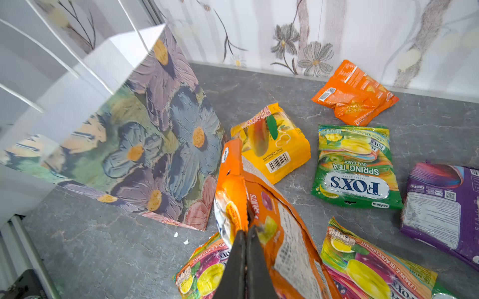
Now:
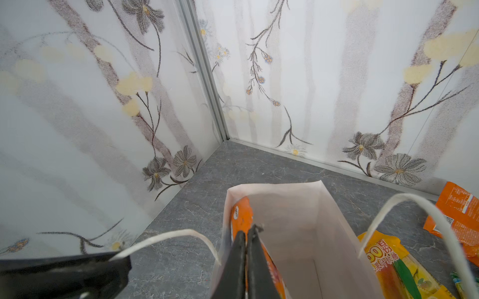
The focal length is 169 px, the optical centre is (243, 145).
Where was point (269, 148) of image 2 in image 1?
[217, 64]
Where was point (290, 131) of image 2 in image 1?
[227, 39]
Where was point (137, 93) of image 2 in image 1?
[59, 2]
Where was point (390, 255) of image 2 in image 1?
[265, 112]
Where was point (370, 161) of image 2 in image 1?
[293, 58]
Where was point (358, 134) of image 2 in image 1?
[277, 27]
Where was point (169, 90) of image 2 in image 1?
[97, 0]
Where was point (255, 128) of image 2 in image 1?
[200, 43]
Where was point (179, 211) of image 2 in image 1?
hidden
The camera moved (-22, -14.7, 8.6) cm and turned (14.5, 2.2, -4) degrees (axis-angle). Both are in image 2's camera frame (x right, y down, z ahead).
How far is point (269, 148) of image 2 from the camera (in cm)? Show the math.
Match in image 1: (217, 64)
Lens distortion: small, but non-square pixels can throw off triangulation
Depth by eye ≈ 65.6 cm
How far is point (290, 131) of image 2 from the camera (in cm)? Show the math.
Match in image 1: (227, 39)
Lens distortion: small, but non-square pixels can throw off triangulation
Depth by eye ≈ 56.9 cm
